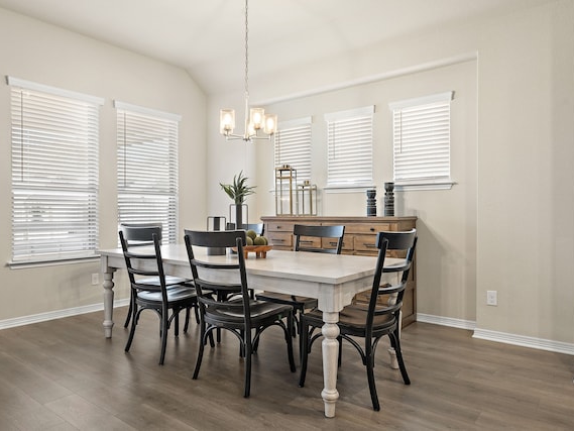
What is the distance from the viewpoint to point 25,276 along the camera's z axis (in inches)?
165

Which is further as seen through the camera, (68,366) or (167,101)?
(167,101)

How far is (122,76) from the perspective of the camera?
5.07m

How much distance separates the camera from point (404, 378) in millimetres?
2753

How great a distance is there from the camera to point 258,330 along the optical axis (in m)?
2.91

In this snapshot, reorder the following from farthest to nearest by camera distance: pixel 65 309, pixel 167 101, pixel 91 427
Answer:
pixel 167 101 > pixel 65 309 > pixel 91 427

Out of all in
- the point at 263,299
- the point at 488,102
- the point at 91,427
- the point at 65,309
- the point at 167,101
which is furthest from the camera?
the point at 167,101

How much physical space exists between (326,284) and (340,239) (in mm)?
1242

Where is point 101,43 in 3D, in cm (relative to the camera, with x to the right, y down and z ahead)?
(-216, -199, 484)

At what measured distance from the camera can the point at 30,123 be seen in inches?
167

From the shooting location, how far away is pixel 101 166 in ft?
15.9

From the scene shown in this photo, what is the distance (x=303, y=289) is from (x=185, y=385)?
1.06 metres

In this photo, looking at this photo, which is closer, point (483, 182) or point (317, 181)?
point (483, 182)

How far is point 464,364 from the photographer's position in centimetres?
312

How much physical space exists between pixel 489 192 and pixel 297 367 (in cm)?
228

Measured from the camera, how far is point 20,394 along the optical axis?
2.55 m

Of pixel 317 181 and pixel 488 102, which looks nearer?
pixel 488 102

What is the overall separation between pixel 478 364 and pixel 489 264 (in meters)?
1.01

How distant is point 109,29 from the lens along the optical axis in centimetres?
458

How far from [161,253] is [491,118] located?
3.08 meters

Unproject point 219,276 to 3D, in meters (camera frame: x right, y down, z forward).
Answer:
(-0.44, 0.39, 2.74)

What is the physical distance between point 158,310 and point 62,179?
221 centimetres

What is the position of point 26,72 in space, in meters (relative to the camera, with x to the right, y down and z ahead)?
(-2.63, -1.45, 4.19)
